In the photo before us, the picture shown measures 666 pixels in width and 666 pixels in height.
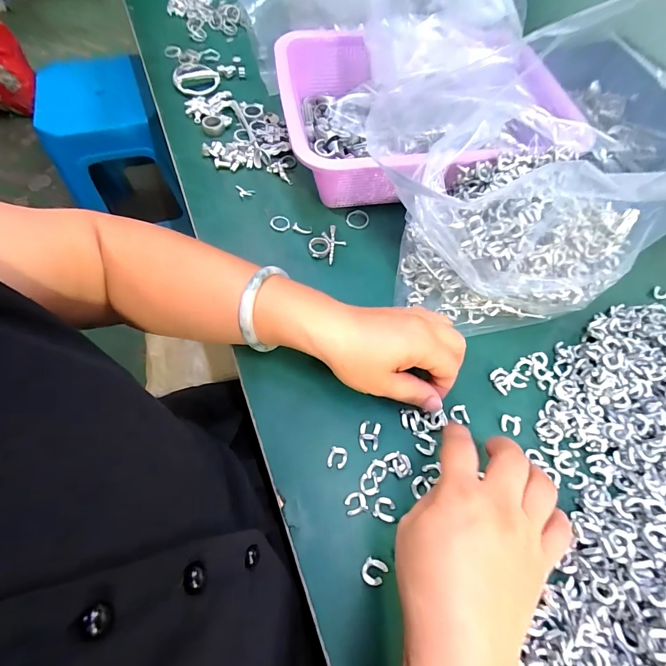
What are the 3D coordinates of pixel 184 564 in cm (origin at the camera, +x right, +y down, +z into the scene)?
(-6.9, 10.7, 16.0)

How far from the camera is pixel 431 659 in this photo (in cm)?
15.8

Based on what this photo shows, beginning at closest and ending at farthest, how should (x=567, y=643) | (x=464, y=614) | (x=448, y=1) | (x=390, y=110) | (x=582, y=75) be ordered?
(x=464, y=614), (x=567, y=643), (x=448, y=1), (x=390, y=110), (x=582, y=75)

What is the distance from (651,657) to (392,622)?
6.31 inches

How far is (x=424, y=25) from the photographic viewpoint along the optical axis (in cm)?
30.0

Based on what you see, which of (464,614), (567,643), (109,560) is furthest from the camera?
(567,643)

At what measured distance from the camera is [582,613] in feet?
0.745

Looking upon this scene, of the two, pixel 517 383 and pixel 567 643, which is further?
pixel 517 383

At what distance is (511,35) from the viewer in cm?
32.7

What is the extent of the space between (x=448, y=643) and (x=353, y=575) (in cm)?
9.1

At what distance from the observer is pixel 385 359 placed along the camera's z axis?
238 millimetres

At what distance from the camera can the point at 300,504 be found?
0.255 metres

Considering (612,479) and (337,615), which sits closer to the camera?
(337,615)

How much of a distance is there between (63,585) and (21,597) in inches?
0.44

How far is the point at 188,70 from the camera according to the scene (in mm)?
463

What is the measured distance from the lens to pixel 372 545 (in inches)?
9.60

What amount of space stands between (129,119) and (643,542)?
1.088m

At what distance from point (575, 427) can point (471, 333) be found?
0.365 feet

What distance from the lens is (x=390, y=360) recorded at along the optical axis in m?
0.239

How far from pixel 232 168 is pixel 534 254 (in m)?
0.327

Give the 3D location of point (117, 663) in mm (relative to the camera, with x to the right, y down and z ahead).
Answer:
(-76, 117, 123)

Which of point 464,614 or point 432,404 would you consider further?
point 432,404

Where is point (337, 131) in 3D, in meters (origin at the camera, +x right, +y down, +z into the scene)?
(0.005, -0.230, 0.396)
